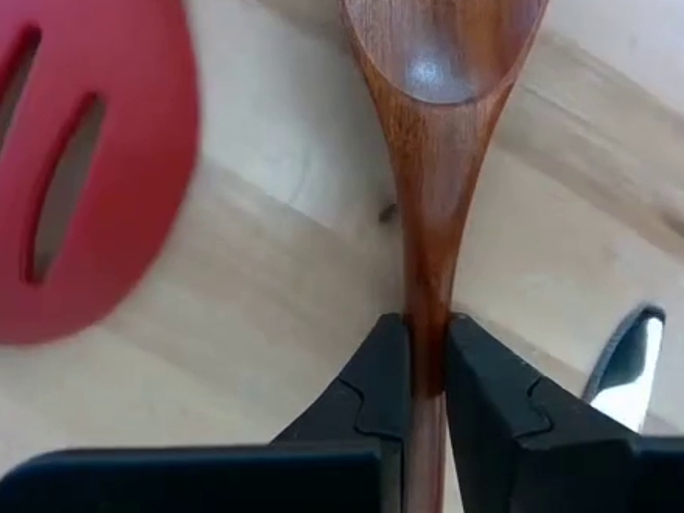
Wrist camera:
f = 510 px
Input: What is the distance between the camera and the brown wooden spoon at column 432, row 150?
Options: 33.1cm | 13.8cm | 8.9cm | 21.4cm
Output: 8.9cm
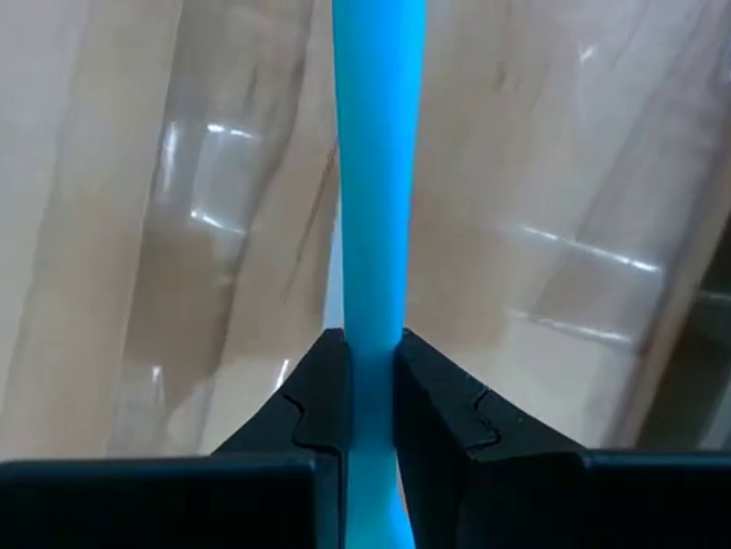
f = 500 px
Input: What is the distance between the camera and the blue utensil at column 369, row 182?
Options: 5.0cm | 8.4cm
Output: 8.4cm
